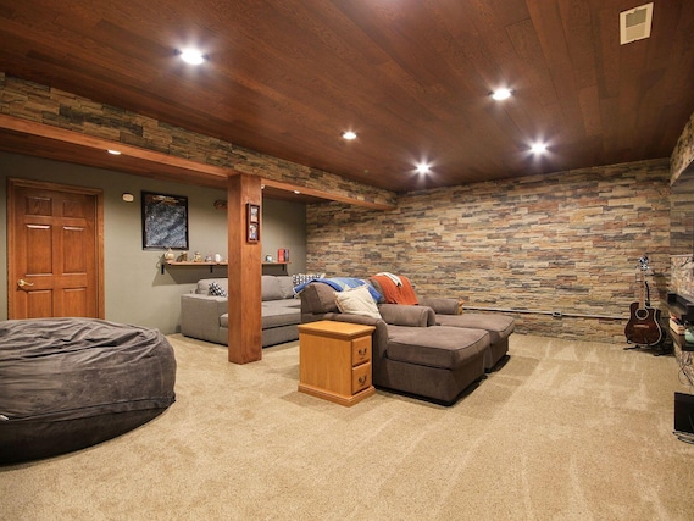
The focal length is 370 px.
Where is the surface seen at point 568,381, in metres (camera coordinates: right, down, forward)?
(2.10, 1.14, 3.48)

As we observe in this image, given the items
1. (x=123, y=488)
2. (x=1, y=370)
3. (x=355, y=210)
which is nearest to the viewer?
(x=123, y=488)

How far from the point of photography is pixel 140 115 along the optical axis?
3.37 metres

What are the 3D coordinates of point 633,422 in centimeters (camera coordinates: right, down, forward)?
(202, 114, 258)

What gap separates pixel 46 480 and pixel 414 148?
408cm

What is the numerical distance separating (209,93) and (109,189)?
10.8ft

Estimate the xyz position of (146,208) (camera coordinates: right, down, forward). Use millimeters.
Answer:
(-2983, -785, 5651)

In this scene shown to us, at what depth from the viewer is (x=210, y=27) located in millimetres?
2078

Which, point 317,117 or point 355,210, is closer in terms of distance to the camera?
point 317,117

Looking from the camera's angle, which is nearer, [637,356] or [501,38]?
[501,38]

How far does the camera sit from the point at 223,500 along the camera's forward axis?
1807mm

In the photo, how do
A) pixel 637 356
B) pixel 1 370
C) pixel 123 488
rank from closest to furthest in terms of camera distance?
pixel 123 488, pixel 1 370, pixel 637 356

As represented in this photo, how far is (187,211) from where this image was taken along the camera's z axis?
6.13 metres

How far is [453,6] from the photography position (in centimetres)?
188

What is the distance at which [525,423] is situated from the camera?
102 inches

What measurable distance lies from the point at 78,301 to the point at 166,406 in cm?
323

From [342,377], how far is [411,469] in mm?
1066

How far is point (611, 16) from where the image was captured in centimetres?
194

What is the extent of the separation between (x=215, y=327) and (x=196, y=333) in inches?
19.9

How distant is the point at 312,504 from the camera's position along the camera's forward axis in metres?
1.77

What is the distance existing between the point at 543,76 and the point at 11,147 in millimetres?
5371

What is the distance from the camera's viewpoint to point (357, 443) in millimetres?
2347

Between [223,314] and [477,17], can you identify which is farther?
[223,314]
